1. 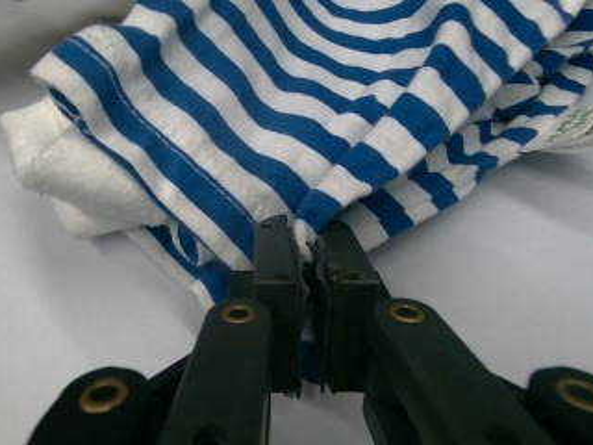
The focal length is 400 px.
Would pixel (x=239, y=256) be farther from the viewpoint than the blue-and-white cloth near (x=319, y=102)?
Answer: No.
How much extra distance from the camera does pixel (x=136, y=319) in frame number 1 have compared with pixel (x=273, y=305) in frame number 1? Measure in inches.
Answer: Around 1.8in deeper.
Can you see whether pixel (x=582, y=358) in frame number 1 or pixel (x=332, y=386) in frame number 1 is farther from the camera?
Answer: My answer is pixel (x=582, y=358) in frame number 1.
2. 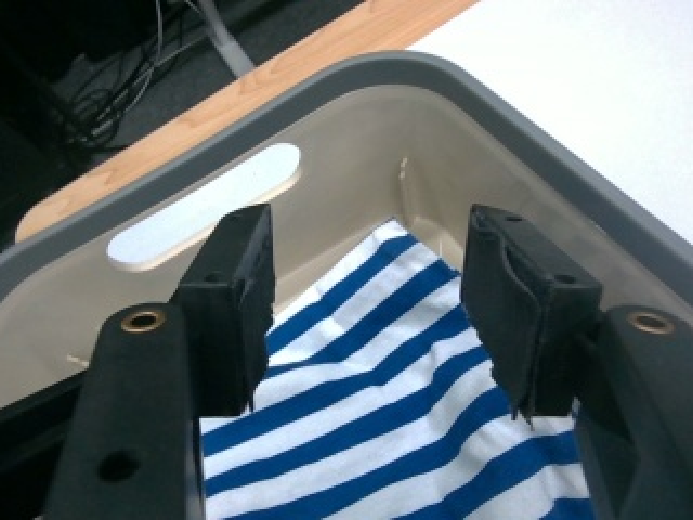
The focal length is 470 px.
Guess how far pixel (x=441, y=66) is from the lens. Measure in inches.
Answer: 6.2in.
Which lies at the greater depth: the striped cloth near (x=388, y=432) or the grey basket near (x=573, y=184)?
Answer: That would be the striped cloth.
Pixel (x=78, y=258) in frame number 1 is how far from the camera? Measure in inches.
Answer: Looks like 5.1in.
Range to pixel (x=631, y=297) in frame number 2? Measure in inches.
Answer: About 5.0in from the camera.
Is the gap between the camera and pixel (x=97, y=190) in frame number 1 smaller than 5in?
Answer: Yes.
